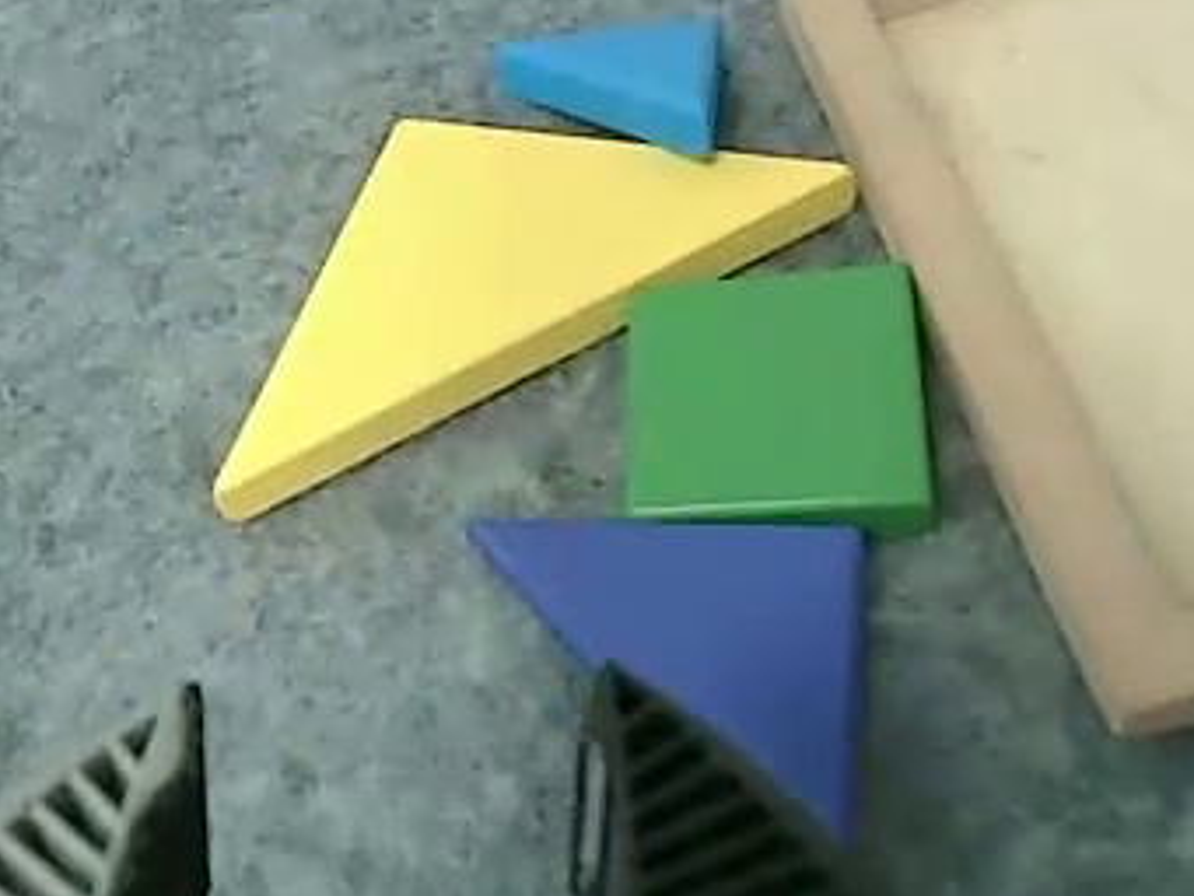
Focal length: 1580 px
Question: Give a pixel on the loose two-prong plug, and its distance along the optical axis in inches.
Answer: No loose two-prong plug visible

Question: Point to the dark blue triangle.
Answer: column 716, row 642

Question: At which pixel can you see a yellow triangle, and how far away, in inches?
Answer: column 488, row 267, 8.1in

